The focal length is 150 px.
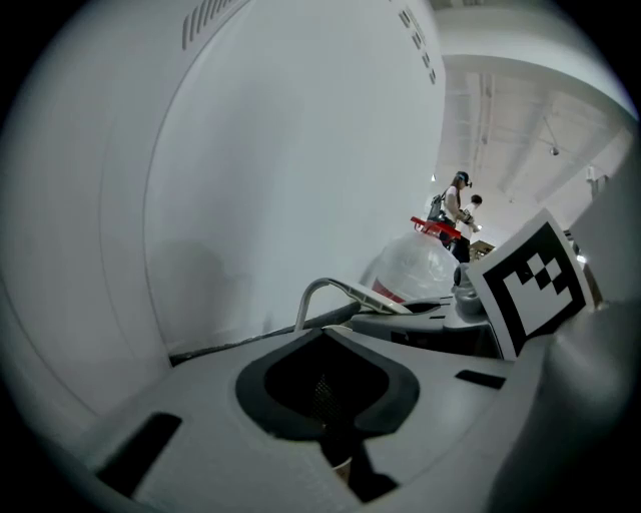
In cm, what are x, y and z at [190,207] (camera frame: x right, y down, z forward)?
(-17.5, -6.5, 16.5)

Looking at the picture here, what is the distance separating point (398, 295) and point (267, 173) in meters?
0.48

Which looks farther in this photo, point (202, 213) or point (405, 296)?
point (405, 296)

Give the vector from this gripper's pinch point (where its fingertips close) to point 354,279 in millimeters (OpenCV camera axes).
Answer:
(125, 37, 456)

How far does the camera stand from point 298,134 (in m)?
0.22

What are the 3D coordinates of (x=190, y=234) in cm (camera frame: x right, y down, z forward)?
(-18.3, -2.9, 17.7)

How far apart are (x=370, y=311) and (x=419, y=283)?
14.19 inches

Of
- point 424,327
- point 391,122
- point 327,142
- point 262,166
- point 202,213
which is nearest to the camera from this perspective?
point 424,327

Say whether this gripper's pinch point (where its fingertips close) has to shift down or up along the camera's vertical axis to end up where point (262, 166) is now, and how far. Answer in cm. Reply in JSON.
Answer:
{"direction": "up", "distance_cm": 19.3}

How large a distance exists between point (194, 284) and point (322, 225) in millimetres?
279

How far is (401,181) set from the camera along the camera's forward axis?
53.3 cm

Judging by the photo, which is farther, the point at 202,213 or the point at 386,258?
the point at 386,258

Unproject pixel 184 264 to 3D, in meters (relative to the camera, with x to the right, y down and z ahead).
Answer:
(-0.202, 0.013, 0.184)

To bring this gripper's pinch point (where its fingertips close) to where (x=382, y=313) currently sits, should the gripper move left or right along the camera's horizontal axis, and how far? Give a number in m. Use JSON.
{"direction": "right", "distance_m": 0.056}

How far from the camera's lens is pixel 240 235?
23.2 centimetres

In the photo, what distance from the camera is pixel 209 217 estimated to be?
0.19 meters

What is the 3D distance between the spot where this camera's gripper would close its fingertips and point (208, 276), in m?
0.22

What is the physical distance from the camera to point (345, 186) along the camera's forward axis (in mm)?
345

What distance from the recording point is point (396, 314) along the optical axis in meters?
0.13

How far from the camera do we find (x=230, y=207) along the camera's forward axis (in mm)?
204

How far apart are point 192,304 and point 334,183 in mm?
367

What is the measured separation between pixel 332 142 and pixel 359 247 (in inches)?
12.92

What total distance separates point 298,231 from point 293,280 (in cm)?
11.9

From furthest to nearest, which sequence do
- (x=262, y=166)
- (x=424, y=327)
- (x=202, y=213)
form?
(x=262, y=166)
(x=202, y=213)
(x=424, y=327)

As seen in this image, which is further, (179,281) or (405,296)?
(405,296)

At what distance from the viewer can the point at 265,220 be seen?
0.25 m

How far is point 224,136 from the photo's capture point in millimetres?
154
